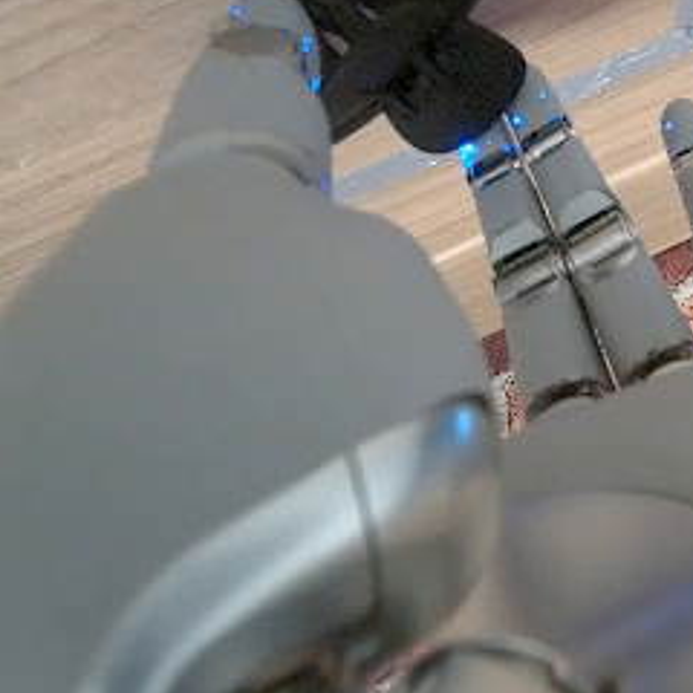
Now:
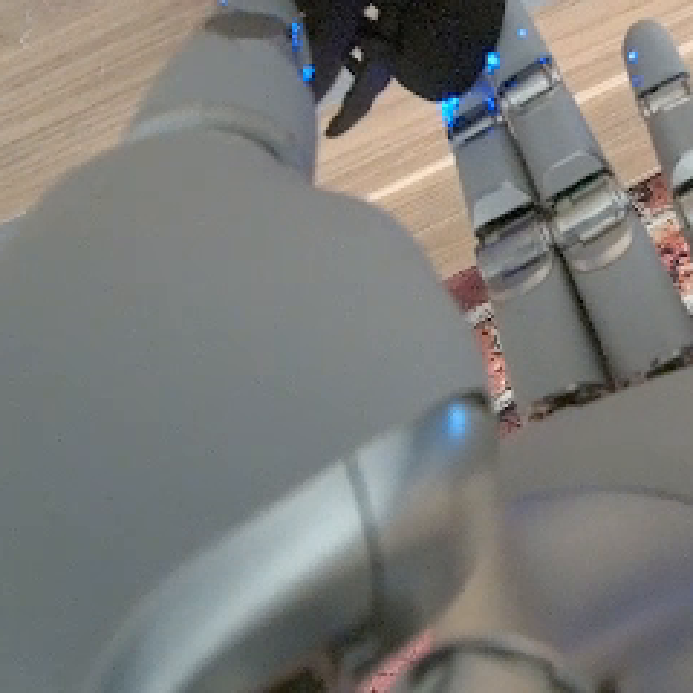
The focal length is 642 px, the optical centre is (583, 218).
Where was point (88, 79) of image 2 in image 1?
[88, 196]
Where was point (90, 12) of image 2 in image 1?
[96, 136]
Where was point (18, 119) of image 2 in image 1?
[12, 236]
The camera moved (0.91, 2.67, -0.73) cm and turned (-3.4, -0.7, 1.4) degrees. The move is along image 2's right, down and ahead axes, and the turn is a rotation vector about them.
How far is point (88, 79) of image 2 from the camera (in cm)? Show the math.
Match in image 1: (88, 196)
Lens distortion: small, but non-square pixels can throw off triangulation
Depth by eye ≈ 20.8 cm
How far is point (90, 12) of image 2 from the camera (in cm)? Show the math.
Match in image 1: (96, 136)
Lens distortion: small, but non-square pixels can throw off triangulation
Depth by eye ≈ 18.9 cm
